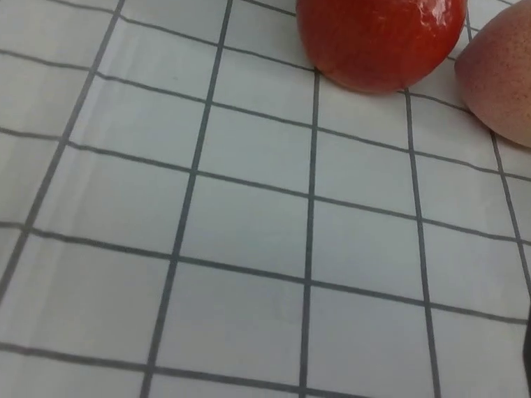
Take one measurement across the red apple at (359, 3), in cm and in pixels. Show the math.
Physical size: about 7.2 cm
Endpoints: (296, 3), (465, 3)
Size in the image = 465 - 296 = 169 px
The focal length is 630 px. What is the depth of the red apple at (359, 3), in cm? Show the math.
Distance = focal length * physical size / size in the image = 630 * 7.2 / 169 = 26.8 cm
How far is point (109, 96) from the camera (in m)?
0.243
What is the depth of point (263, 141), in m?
0.254
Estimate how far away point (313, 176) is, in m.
0.251
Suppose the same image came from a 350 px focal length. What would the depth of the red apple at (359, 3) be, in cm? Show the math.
Distance = focal length * physical size / size in the image = 350 * 7.2 / 169 = 14.9 cm
